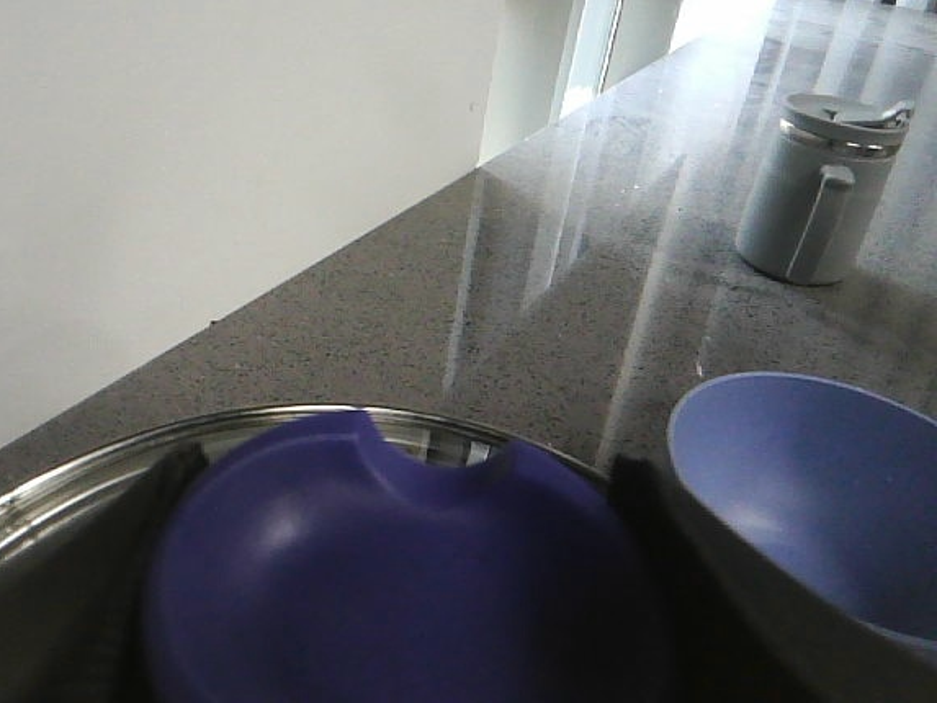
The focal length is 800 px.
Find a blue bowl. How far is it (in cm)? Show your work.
Position in the image: (332, 568)
Endpoints: (156, 557), (638, 557)
Size in pixels = 638 - 156 = 482 px
True size: about 5.2 cm
Depth = focal length * true size / size in pixels = 800 * 5.2 / 482 = 8.6 cm
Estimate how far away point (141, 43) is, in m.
0.352
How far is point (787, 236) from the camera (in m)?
0.587
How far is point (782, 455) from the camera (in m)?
0.365
